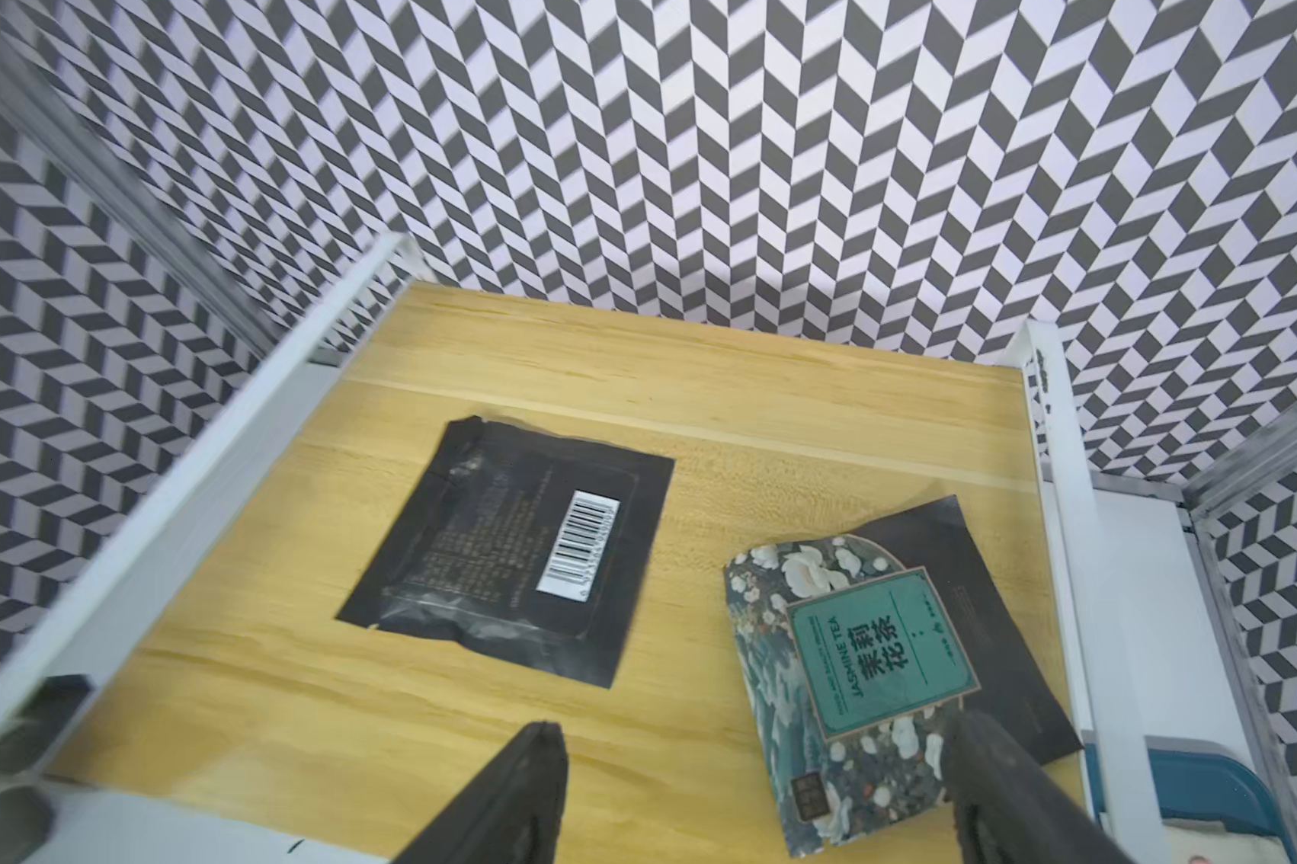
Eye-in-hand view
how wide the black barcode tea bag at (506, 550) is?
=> 9.0 cm.
